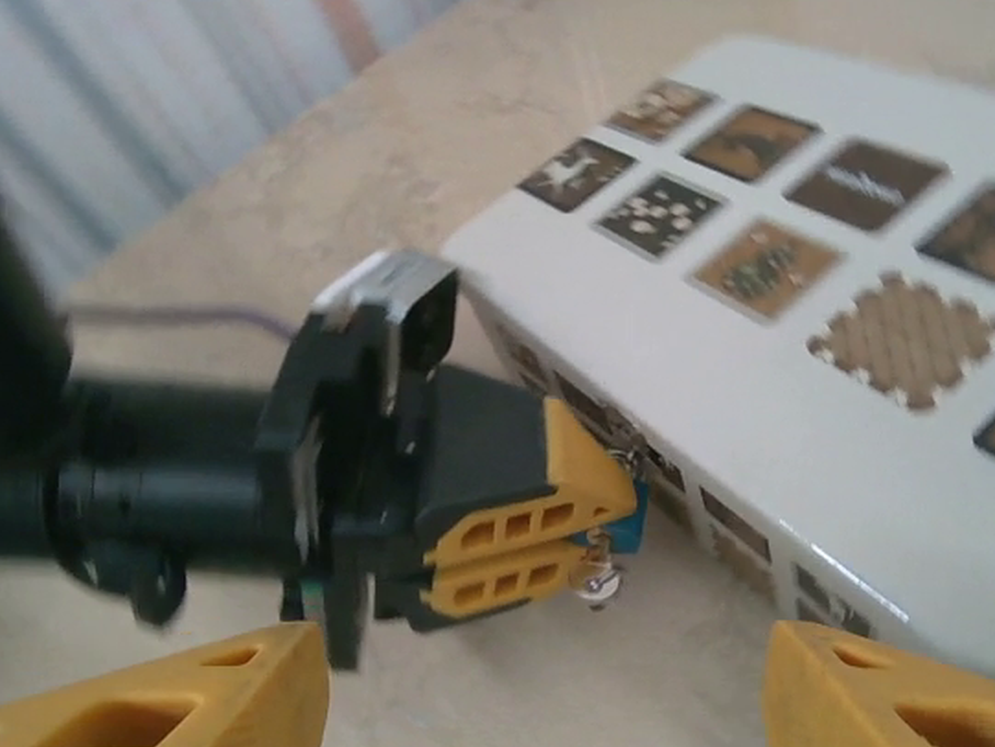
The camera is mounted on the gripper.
<question>need to line the fingers up with the key seen at (594, 582), which way, left or right?</question>
<answer>right</answer>
<question>Teleop check — nudging the hand 20 cm forward, would it still be short of the key seen at (594, 582)?</question>
<answer>no</answer>
